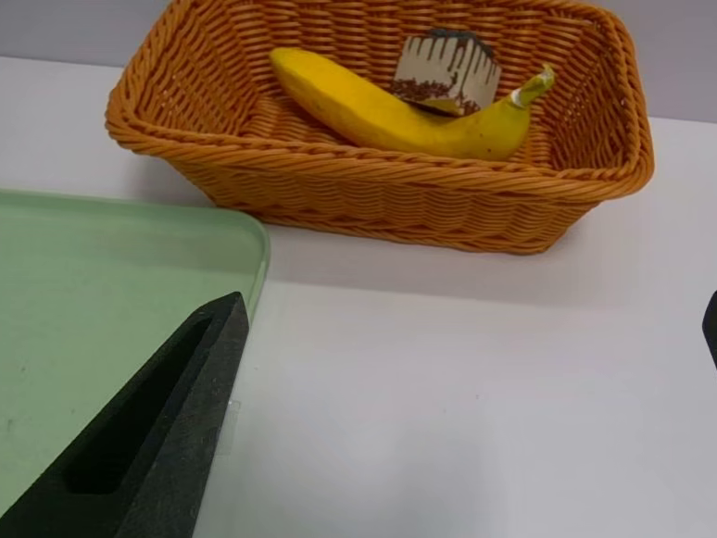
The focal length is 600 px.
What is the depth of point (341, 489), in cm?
29.2
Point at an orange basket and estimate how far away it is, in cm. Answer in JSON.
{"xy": [205, 114], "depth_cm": 39.5}
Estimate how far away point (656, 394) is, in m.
0.34
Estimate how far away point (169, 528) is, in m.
0.09
